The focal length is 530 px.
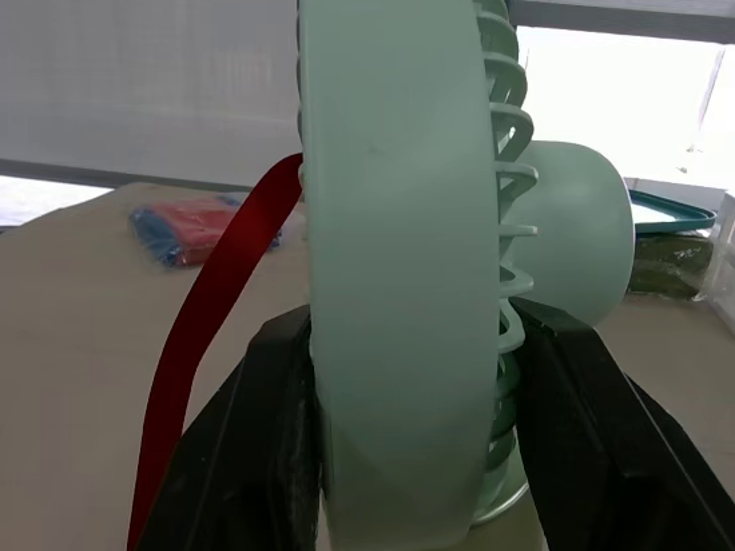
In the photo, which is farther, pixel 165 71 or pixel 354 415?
pixel 165 71

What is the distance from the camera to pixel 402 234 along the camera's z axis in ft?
0.217

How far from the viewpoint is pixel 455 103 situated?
0.069m

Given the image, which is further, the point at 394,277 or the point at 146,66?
the point at 146,66

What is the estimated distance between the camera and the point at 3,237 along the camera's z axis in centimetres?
53.2

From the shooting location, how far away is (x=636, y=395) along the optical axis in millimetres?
64

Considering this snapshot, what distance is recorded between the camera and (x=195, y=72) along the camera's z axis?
78.5 centimetres

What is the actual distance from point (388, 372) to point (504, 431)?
0.089 ft

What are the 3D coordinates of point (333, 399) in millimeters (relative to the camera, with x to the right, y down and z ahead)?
(-4, 16, 68)

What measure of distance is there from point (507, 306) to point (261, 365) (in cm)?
3.9

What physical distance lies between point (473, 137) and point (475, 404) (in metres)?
0.035

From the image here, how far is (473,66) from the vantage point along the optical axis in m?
0.071

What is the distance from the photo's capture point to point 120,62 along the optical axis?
79.6 cm

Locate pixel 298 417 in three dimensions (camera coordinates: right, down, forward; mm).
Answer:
(-9, 19, 69)

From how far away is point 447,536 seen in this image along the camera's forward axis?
0.262 ft

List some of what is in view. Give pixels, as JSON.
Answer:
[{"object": "red strap", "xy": [181, 356]}]

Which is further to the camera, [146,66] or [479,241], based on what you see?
[146,66]

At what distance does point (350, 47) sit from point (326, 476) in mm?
59
